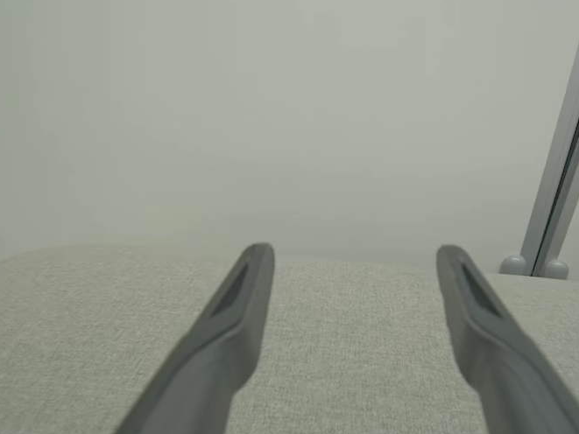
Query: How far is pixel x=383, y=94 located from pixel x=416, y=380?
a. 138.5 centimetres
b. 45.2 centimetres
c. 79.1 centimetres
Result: b. 45.2 centimetres
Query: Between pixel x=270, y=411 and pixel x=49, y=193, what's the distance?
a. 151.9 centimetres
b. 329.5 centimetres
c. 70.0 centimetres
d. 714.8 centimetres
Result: c. 70.0 centimetres
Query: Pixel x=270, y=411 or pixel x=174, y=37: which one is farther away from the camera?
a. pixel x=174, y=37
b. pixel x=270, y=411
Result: a. pixel x=174, y=37
